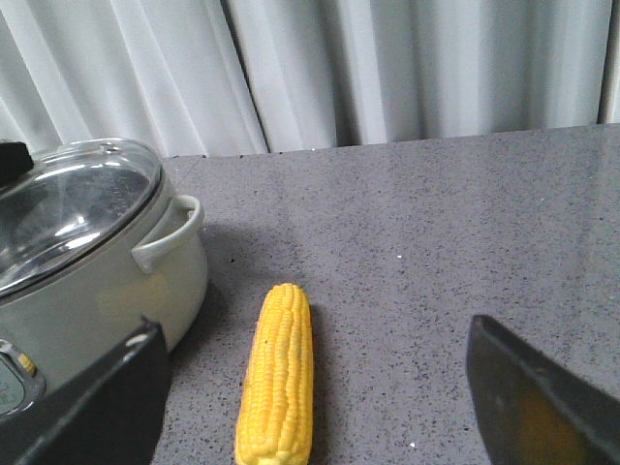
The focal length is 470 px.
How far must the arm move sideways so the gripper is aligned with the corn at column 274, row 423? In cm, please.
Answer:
2.3 cm to the left
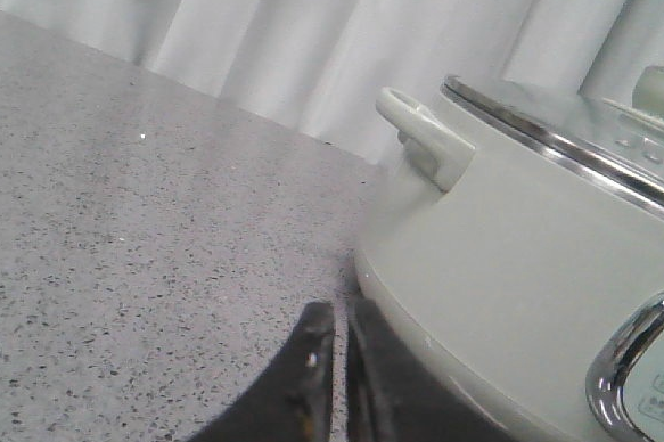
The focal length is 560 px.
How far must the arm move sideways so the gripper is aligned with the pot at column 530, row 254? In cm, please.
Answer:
8.5 cm to the right
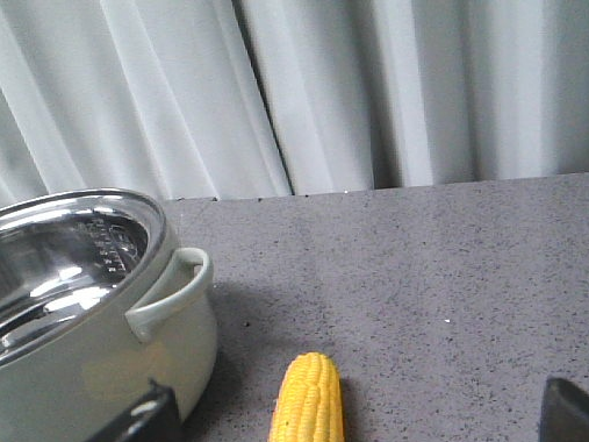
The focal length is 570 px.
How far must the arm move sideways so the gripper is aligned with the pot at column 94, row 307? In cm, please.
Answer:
15.0 cm to the left
